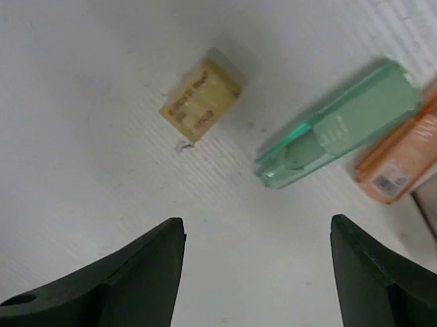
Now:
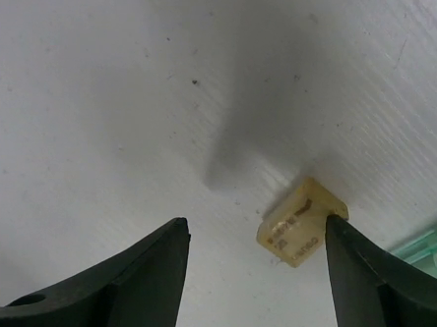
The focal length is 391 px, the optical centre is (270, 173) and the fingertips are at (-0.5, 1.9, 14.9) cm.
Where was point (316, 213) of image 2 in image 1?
[213, 86]
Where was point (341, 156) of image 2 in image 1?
[235, 38]
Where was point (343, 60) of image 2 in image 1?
out of view
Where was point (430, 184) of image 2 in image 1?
[310, 65]
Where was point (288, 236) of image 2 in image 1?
[187, 108]
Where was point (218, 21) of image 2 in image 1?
out of view
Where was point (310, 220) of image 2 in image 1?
[206, 93]
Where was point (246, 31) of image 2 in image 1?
out of view
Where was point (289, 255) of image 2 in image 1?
[188, 128]
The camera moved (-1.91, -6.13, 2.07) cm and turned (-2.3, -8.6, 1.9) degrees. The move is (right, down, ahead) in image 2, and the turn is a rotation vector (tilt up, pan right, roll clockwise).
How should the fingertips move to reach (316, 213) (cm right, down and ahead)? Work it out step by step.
Match in image 1: (213, 86)
Lens distortion: small
Corrected for the turn = (213, 86) rotated by (2.3, 8.6, -1.9) degrees = (269, 71)
Shift in y = 71 - 213 = -142 px
Pixels from centre = 71 - 173 = -102 px
Depth = (focal length × move down - pixels from centre × move ahead) / shift = (391 × (-6.13) - (-102) × 2.07) / (-142) = (-2396.83 - (-211.14)) / (-142) = -2185.69 / (-142) = 15.4 cm
Right of the camera = (x - centre x) × depth / focal length = (316 - 270) × 15.4 / 391 = 1.8 cm
Down from the camera = (y - centre y) × depth / focal length = (213 - 173) × 15.4 / 391 = 1.6 cm
From the fingertips = (right, down, depth) - fingertips = (1.8, 1.6, 15.4) - (-0.5, 1.9, 14.9) = (2.3, -0.3, 0.5) cm
Would closing now pinch that exact spot? maybe
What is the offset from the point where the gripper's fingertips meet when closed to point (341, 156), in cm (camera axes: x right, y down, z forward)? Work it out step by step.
Match in image 1: (235, 38)
Lens distortion: small
Corrected for the turn = (235, 38) rotated by (2.3, 8.6, -1.9) degrees = (289, 21)
Shift in y = 21 - 156 = -135 px
Pixels from centre = 21 - 173 = -152 px
Depth = (focal length × move down - pixels from centre × move ahead) / shift = (391 × (-6.13) - (-152) × 2.07) / (-135) = (-2396.83 - (-314.64)) / (-135) = -2082.19 / (-135) = 15.4 cm
Right of the camera = (x - centre x) × depth / focal length = (341 - 270) × 15.4 / 391 = 2.8 cm
Down from the camera = (y - centre y) × depth / focal length = (156 - 173) × 15.4 / 391 = -0.7 cm
From the fingertips = (right, down, depth) - fingertips = (2.8, -0.7, 15.4) - (-0.5, 1.9, 14.9) = (3.3, -2.6, 0.5) cm
Would closing now pinch that exact spot? no
